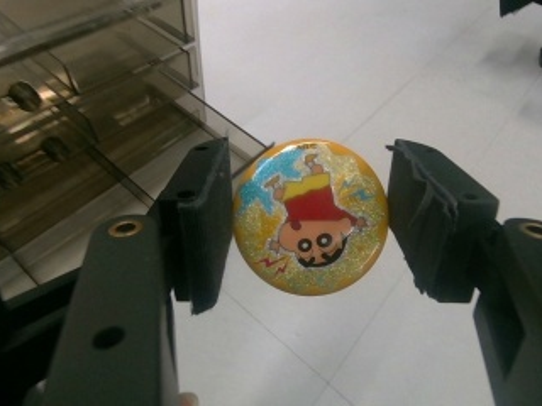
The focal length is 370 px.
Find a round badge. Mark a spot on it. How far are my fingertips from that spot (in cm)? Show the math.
Where the fingertips would meet: pixel (302, 187), depth ≈ 10.8 cm
Round badge: pixel (309, 198), depth ≈ 9.4 cm
Ahead = object depth − fingertip depth = 9.4 − 10.8 = -1.4 cm
Right of the fingertips ≈ 0.1 cm
Down from the fingertips ≈ 0.4 cm
Total distance = √(ahead² + right² + down²) = √((-1.4)² + 0.1² + 0.4²) = 1.5 cm
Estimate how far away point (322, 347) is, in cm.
19.7
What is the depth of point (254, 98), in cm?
30.8
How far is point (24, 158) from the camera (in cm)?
18.2
